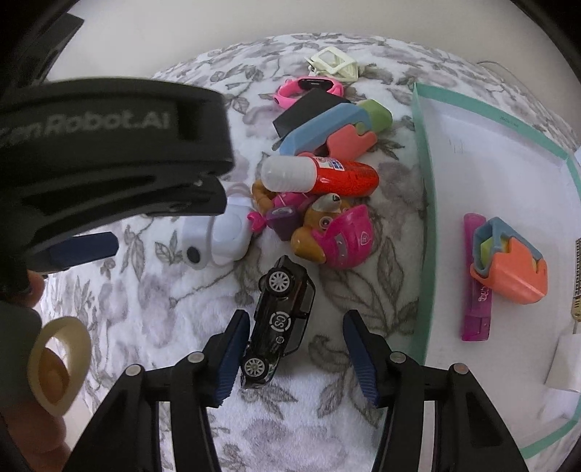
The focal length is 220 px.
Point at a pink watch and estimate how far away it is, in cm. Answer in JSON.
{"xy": [303, 84], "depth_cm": 18.3}
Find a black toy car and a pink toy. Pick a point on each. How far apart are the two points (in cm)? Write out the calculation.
Black toy car: at (283, 308), depth ≈ 10.3 cm
Pink toy: at (345, 243), depth ≈ 10.2 cm
Offset across the image ≈ 4.2 cm
Depth offset = 10.3 - 10.2 = 0.1 cm
Distance = sqrt(offset across the image^2 + depth offset^2) = sqrt(4.2^2 + 0.1^2) = 4.2 cm
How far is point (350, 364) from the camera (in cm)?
11.4
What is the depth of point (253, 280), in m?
0.141
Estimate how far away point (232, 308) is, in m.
0.138
